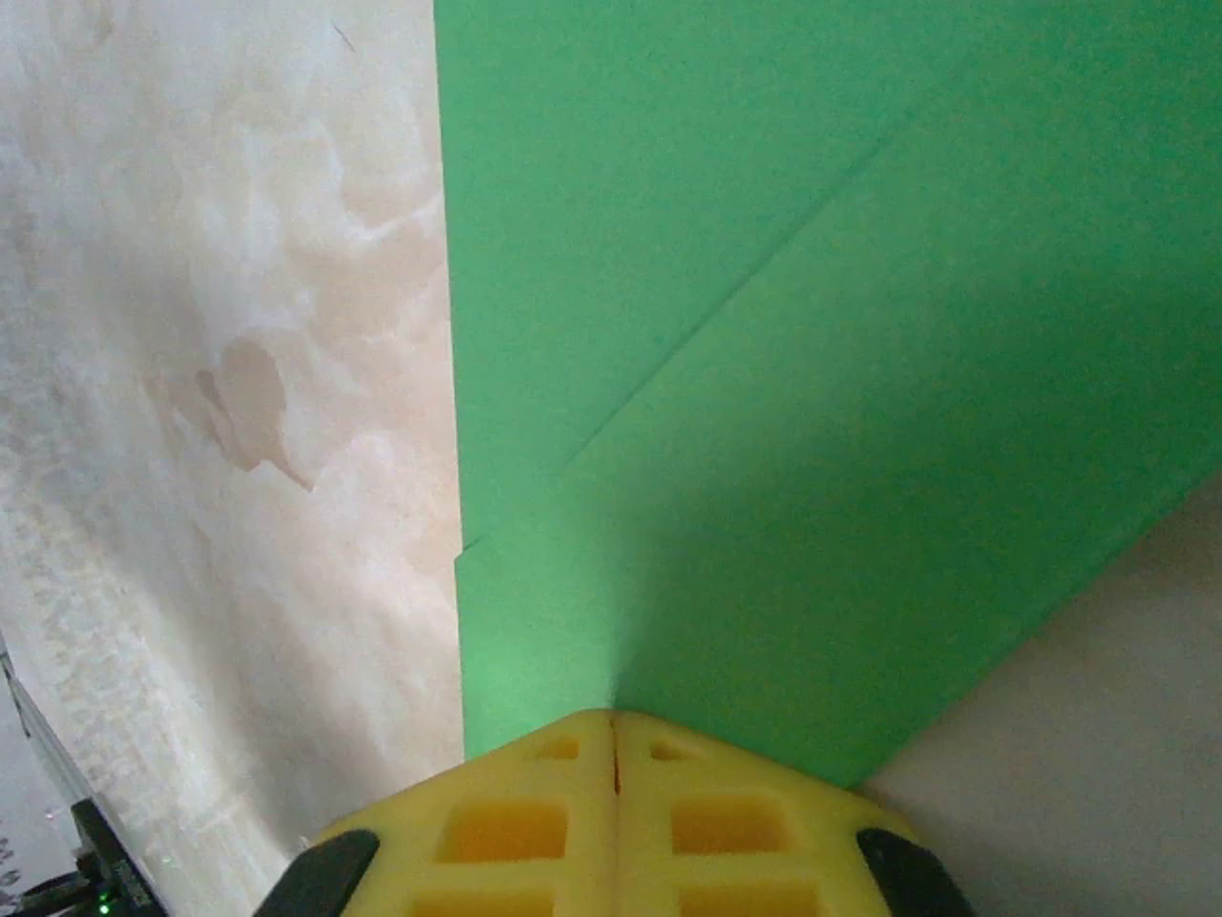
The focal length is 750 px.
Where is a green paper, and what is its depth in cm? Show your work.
Pixel: (948, 402)
Endpoints: (747, 285), (1059, 602)
Apparent size = sqrt((1059 - 747)^2 + (602 - 285)^2) = 445 px
True size: about 3.4 cm
Distance from the camera = focal length * true size / apparent size = 750 * 3.4 / 445 = 5.7 cm
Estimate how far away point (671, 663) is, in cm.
8.2
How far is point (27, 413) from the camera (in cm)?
28.4
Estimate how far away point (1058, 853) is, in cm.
6.0
